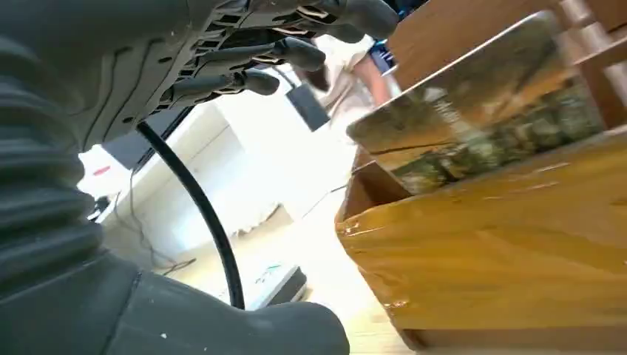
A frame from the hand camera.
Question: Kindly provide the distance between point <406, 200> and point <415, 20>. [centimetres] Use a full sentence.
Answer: Measured point to point, point <406, 200> and point <415, 20> are 14.5 centimetres apart.

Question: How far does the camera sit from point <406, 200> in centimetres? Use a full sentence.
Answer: The z-distance from the camera to point <406, 200> is 10.9 centimetres.

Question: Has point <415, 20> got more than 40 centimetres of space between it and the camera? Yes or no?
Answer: no

